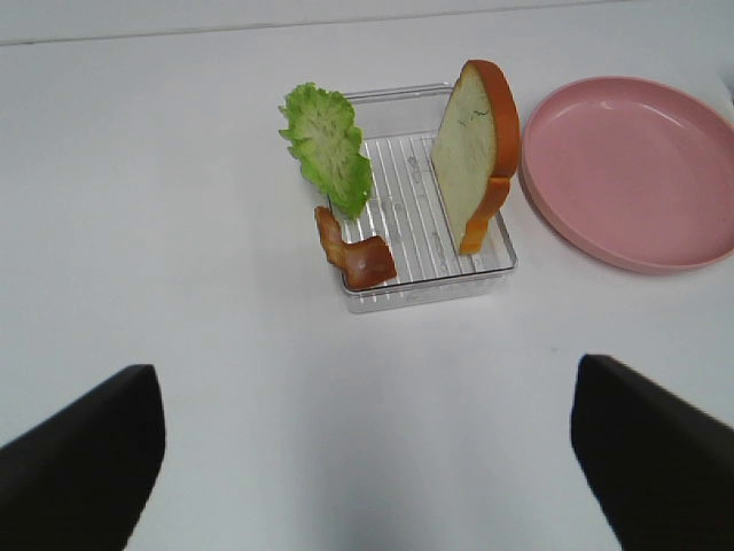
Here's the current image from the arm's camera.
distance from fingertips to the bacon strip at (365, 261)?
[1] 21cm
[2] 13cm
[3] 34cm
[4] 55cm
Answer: 3
